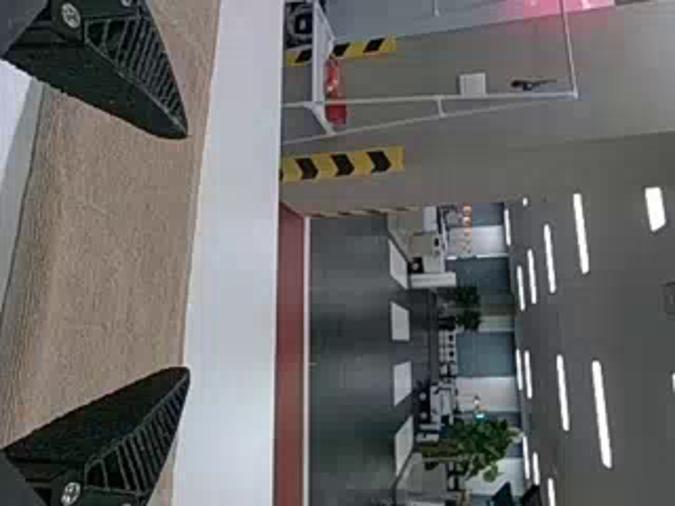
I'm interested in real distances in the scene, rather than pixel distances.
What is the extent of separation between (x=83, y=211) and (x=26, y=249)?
4.8cm

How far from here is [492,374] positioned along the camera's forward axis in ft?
39.426

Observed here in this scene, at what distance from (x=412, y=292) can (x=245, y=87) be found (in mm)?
8987

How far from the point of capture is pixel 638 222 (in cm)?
410.5

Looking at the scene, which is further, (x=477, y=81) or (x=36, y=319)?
(x=477, y=81)

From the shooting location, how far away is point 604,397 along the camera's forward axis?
5.431 meters

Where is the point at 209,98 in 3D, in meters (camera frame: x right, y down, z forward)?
(-0.133, -0.163, 0.490)

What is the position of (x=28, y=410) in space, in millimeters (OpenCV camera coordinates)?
(-178, 91, 276)

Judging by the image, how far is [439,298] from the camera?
12677mm

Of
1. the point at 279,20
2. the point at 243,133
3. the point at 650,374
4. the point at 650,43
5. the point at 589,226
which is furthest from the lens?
the point at 589,226

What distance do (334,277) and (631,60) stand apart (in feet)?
8.729

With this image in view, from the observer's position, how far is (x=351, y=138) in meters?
2.279

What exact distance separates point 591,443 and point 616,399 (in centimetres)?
163.2

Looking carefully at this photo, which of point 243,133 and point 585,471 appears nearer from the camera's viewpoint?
point 243,133

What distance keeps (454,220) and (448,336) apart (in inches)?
126.14

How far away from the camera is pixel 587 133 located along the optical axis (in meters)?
1.984

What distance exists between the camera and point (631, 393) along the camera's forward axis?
4495 millimetres

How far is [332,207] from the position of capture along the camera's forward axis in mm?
2936

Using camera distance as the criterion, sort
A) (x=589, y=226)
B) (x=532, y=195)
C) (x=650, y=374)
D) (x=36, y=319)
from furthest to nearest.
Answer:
(x=589, y=226), (x=650, y=374), (x=532, y=195), (x=36, y=319)

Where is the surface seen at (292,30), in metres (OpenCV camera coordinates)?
(-0.250, -1.242, 2.563)

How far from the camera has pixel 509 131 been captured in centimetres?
208.6

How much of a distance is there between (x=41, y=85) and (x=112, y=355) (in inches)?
7.31

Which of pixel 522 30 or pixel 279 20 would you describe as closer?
pixel 279 20
